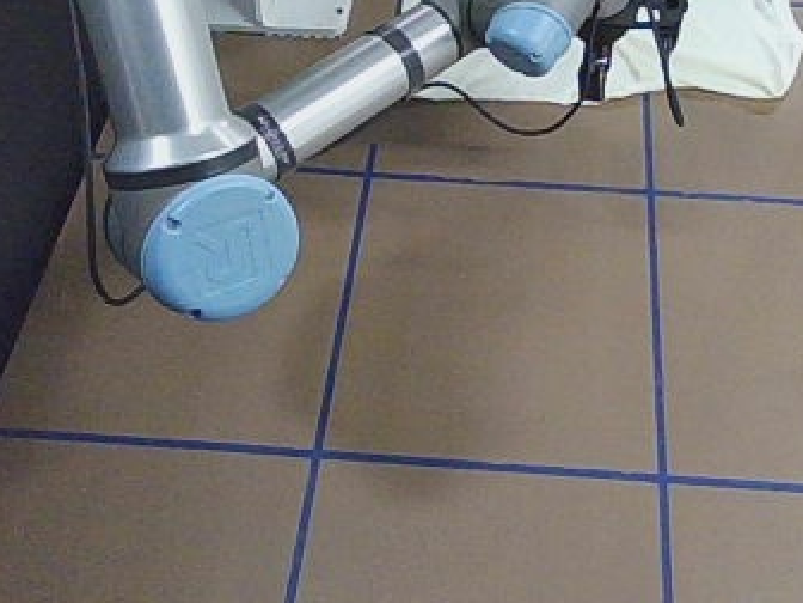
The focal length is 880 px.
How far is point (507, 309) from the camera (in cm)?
112.9
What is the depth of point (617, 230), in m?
1.195
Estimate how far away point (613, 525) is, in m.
0.977
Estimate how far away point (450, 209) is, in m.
1.218
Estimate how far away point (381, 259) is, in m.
1.173
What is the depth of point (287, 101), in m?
0.842
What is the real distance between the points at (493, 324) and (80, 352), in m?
0.513
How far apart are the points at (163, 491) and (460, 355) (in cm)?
37.1
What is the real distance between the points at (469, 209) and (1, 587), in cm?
69.2
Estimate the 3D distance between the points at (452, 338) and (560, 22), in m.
0.445
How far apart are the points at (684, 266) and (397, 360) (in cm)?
39.6
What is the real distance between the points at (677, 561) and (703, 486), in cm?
8.9
